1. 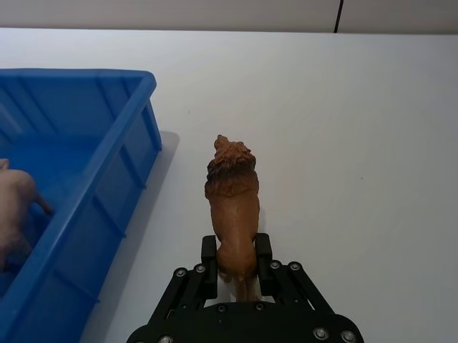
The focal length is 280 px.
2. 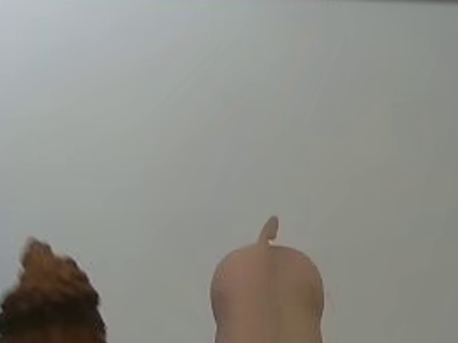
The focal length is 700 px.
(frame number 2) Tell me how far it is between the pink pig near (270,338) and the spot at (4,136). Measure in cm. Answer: Somewhere around 25.8 cm.
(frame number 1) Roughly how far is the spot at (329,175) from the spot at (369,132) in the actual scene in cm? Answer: Estimated: 7.4 cm.
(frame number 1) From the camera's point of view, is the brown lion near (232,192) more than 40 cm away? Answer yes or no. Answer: No.
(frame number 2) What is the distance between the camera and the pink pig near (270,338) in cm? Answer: I'd say 15.9 cm.
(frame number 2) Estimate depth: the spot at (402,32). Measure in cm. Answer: Close to 44.9 cm.
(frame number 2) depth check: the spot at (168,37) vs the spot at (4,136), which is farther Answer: The spot at (168,37) is further.
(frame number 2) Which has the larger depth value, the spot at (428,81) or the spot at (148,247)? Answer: The spot at (428,81) is the more distant one.
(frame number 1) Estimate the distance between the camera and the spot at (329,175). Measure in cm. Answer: Roughly 24.4 cm from the viewpoint.
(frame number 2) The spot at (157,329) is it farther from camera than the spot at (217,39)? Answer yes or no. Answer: No.
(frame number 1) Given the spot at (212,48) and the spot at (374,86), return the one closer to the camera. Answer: I'd say the spot at (374,86).
